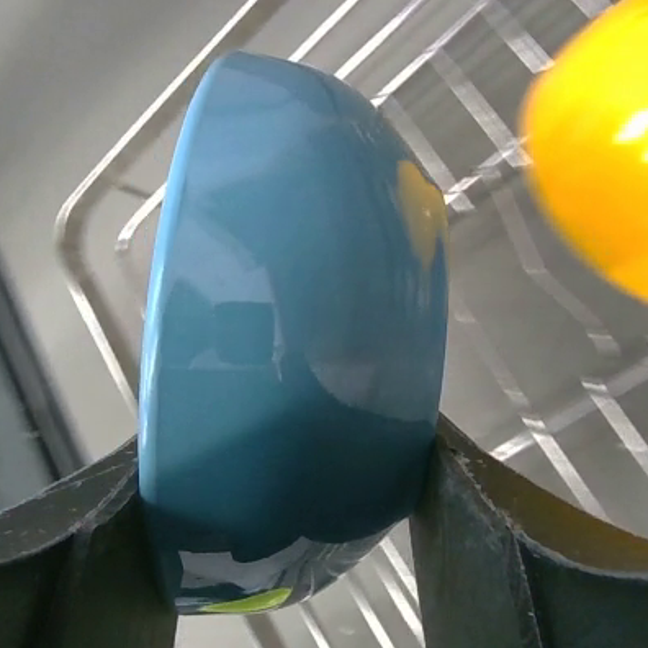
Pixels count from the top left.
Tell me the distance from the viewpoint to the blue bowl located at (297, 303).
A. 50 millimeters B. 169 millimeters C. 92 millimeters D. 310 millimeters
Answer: C. 92 millimeters
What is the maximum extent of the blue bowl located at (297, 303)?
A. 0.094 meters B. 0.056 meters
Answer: A. 0.094 meters
